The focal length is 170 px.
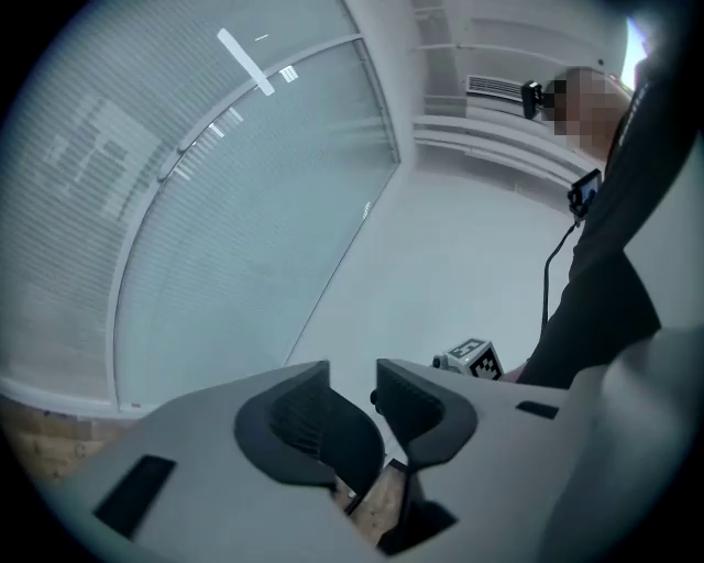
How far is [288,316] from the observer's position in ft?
3.53

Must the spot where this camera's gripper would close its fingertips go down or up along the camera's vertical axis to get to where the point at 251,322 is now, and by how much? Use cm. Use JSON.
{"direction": "down", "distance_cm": 18.9}

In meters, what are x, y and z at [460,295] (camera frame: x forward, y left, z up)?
(1.013, -0.732, -0.100)

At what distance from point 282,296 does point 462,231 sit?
1.38 m

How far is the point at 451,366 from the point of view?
0.23 m

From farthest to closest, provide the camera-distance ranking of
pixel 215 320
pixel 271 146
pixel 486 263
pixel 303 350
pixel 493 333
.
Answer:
pixel 303 350, pixel 486 263, pixel 493 333, pixel 215 320, pixel 271 146

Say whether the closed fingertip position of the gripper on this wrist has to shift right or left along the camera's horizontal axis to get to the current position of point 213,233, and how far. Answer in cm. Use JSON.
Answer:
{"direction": "left", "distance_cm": 57.0}

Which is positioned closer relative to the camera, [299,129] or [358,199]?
[299,129]

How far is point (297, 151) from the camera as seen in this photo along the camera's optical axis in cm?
66.4

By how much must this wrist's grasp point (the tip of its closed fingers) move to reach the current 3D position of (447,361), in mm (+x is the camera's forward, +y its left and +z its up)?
(132, -151, -83)

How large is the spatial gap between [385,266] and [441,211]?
67.9 centimetres

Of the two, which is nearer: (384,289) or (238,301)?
(238,301)

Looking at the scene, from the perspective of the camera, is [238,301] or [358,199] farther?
[358,199]

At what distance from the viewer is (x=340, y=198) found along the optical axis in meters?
1.02

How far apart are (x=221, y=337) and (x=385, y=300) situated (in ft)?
3.40

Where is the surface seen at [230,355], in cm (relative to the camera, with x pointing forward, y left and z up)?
(79.2, 71.3, -43.9)

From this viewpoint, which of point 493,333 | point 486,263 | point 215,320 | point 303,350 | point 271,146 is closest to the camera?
point 271,146

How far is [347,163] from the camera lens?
92.7 centimetres

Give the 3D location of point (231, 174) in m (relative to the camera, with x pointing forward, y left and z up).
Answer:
(0.501, 0.477, 0.419)

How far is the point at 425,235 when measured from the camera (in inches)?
47.75

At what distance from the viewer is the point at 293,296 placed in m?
1.04

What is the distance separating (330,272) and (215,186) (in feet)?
2.97

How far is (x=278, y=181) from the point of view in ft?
2.21

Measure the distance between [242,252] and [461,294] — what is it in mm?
1312

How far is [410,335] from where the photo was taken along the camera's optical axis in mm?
1045

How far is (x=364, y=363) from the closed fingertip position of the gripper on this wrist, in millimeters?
1124

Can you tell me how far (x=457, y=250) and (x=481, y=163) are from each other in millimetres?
1130
